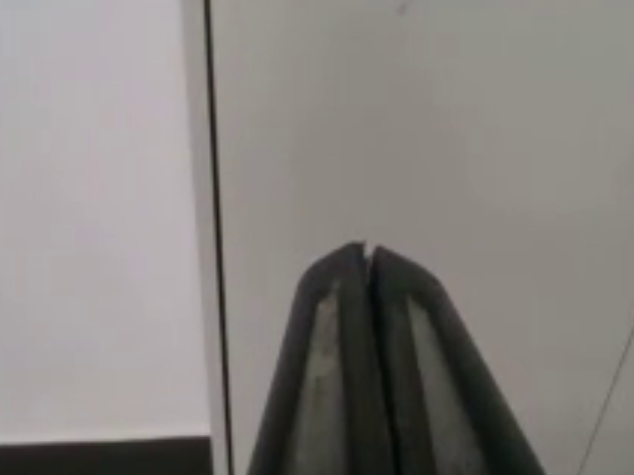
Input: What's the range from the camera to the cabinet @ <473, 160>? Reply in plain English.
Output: It's about 18.2 inches away.
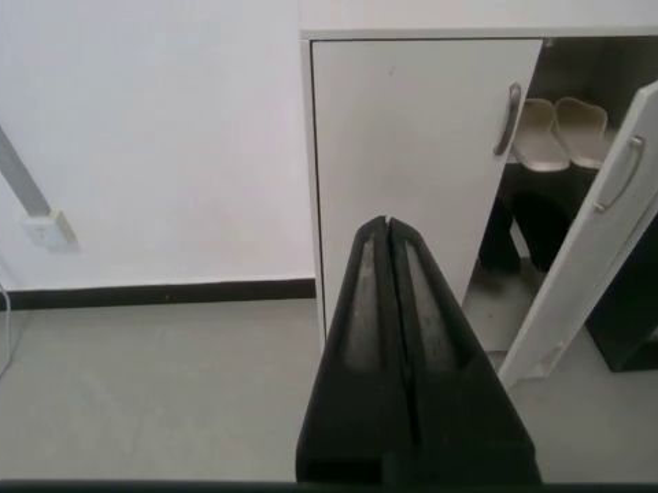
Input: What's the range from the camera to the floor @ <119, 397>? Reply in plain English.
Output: It's about 37.2 inches away.
